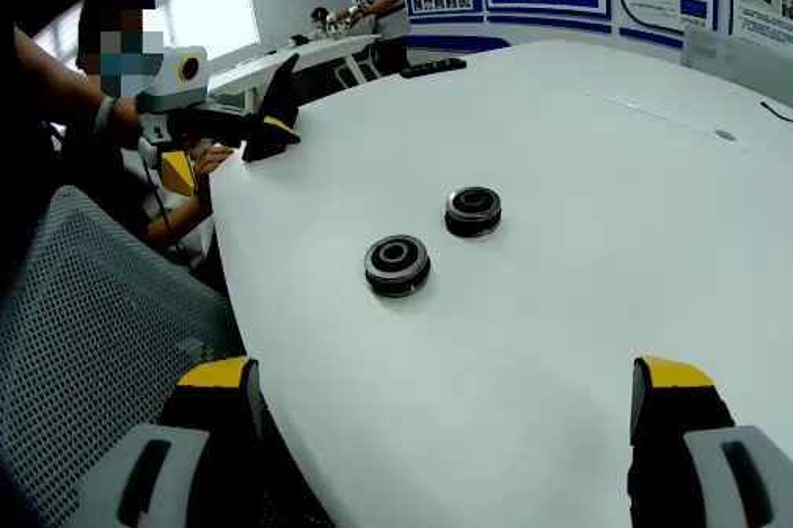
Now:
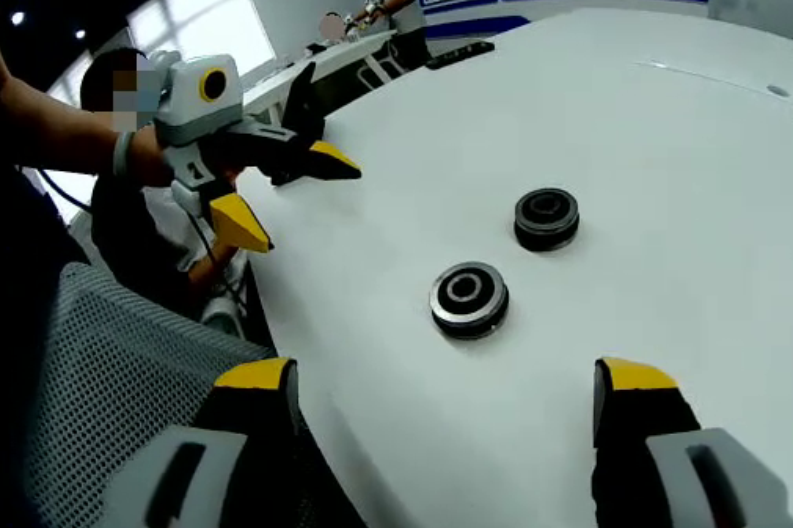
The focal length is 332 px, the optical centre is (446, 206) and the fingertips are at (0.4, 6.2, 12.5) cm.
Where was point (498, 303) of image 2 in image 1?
[420, 267]
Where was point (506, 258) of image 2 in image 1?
[432, 236]
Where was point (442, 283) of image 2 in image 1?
[376, 248]
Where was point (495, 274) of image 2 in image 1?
[420, 245]
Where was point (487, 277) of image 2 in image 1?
[413, 246]
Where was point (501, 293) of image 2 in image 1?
[423, 259]
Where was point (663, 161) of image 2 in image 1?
[590, 178]
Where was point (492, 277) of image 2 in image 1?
[417, 247]
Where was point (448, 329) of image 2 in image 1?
[375, 284]
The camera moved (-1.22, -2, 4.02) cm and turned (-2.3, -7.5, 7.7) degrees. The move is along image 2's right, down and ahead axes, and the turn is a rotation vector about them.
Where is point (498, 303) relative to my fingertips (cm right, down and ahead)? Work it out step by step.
Same point in image 1: (420, 267)
Lens distortion: small
With the camera's turn undone = (420, 267) rotated by (2.3, 7.5, -7.7) degrees = (471, 253)
Parallax in y = 253 - 303 = -50 px
Pixels from centre = 253 - 206 = 47 px
Depth = (focal length * move down - pixels from centre * move ahead) / parallax = (332 * (-2) - 47 * 4.02) / (-50) = (-664 - 188.94) / (-50) = -852.94 / (-50) = 17.1 cm
Right of the camera ≈ 2.8 cm
Down from the camera ≈ 5.2 cm
Offset = (right, down, depth) - fingertips = (2.8, 5.2, 17.1) - (0.4, 6.2, 12.5) = (2.4, -1.0, 4.6) cm
Between the fingers? no
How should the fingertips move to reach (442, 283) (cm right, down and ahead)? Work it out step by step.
Same point in image 1: (376, 248)
Lens distortion: small
With the camera's turn undone = (376, 248) rotated by (2.3, 7.5, -7.7) degrees = (426, 240)
Parallax in y = 240 - 283 = -43 px
Pixels from centre = 240 - 206 = 34 px
Depth = (focal length * move down - pixels from centre * move ahead) / parallax = (332 * (-2) - 34 * 4.02) / (-43) = (-664 - 136.68) / (-43) = -800.68 / (-43) = 18.6 cm
Right of the camera = (x - centre x) * depth / focal length = (442 - 446) * 18.6 / 332 = -0.2 cm
Down from the camera = (y - centre y) * depth / focal length = (283 - 206) * 18.6 / 332 = 4.3 cm
Offset = (right, down, depth) - fingertips = (-0.2, 4.3, 18.6) - (0.4, 6.2, 12.5) = (-0.6, -1.9, 6.1) cm
Between the fingers? no
